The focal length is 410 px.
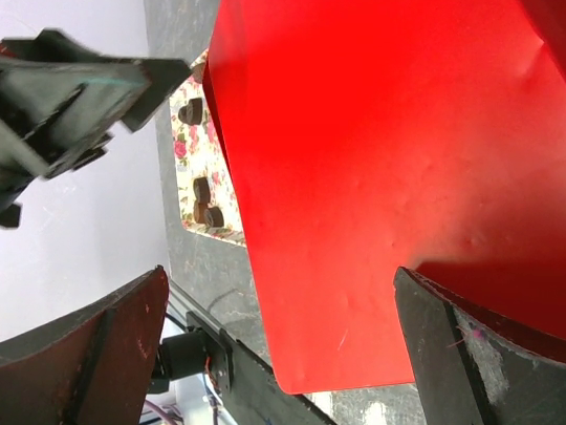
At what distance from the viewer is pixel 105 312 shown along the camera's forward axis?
0.10m

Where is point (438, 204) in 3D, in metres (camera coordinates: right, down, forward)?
(0.053, -0.003, 0.138)

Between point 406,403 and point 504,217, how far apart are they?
0.18m

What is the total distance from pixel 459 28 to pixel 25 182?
0.31 meters

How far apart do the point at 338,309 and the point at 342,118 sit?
8.6 centimetres

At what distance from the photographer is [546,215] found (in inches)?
4.32

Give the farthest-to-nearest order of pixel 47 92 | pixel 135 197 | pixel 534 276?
1. pixel 135 197
2. pixel 47 92
3. pixel 534 276

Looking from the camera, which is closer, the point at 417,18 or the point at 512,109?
the point at 512,109

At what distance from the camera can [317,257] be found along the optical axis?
0.650 feet

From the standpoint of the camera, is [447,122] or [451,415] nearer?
[451,415]

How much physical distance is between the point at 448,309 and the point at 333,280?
0.09m

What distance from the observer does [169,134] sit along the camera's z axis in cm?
71.5

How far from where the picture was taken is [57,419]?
0.253 ft

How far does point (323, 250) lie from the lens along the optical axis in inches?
7.62

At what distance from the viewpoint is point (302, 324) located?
8.47 inches

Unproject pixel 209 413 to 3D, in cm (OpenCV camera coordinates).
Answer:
(-12.1, 33.0, 66.2)

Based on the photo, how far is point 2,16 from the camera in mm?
725

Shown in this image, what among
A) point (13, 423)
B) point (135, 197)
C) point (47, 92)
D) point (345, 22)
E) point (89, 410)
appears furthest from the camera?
point (135, 197)

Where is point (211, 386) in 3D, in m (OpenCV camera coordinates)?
(-0.109, 0.265, 0.617)

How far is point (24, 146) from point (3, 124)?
0.02 m

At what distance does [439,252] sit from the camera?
0.14 m

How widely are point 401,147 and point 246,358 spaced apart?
15.83 inches

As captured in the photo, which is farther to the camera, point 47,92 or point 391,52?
point 47,92
